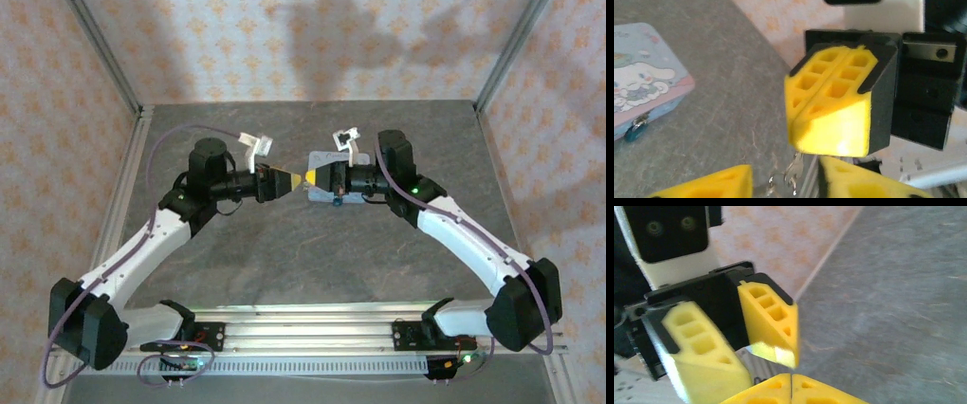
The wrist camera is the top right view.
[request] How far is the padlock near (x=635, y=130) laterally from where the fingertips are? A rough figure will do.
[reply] 196 millimeters left
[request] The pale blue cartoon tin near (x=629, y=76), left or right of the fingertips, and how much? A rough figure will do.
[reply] 196 millimeters left
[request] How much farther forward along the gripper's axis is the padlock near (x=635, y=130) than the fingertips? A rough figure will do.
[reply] 177 millimeters
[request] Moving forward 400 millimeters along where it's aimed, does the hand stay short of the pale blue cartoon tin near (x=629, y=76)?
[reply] no
